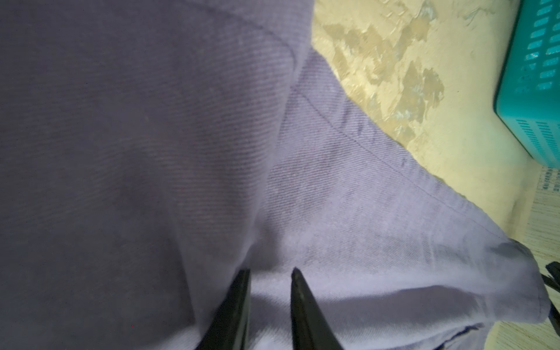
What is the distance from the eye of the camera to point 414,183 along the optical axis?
166 millimetres

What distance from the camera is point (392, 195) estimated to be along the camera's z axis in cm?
15.3

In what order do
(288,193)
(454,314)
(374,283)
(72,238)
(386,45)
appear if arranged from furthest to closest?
(454,314), (374,283), (386,45), (288,193), (72,238)

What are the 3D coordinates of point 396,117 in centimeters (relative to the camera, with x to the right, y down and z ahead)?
(9.2, -3.6, 14.3)

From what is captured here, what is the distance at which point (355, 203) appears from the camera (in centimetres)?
13.0

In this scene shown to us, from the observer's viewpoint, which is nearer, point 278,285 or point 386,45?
point 278,285

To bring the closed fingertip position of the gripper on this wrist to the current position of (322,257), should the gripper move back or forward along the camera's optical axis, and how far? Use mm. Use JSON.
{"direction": "forward", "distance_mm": 25}

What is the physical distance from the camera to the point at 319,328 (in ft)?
0.197

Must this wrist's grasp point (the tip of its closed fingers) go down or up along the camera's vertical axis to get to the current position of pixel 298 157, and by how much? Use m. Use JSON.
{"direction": "up", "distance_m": 0.057}

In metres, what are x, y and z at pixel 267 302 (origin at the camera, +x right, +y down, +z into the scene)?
(-0.002, 0.066, 0.104)

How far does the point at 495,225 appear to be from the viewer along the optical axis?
260 millimetres

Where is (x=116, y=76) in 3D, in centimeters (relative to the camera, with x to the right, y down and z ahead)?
(-5.4, -3.0, 6.8)

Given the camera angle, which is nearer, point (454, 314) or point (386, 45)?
point (386, 45)

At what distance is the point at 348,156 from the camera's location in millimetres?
122

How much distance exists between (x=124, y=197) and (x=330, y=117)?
0.343ft

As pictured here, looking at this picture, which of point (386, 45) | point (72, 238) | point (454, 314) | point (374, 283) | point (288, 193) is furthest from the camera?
point (454, 314)

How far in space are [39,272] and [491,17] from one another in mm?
343

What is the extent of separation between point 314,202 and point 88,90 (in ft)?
0.348

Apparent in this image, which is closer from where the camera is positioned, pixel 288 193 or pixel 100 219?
pixel 100 219

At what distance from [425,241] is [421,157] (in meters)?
0.079

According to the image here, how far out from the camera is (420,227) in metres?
0.179

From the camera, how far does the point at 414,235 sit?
17.4 centimetres

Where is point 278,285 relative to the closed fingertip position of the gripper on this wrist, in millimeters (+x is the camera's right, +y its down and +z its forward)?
(5, 7, 11)

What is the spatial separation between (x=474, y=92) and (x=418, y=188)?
0.352 feet

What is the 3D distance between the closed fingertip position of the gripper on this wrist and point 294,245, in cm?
2.2

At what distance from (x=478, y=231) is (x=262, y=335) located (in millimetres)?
298

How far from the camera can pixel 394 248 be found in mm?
160
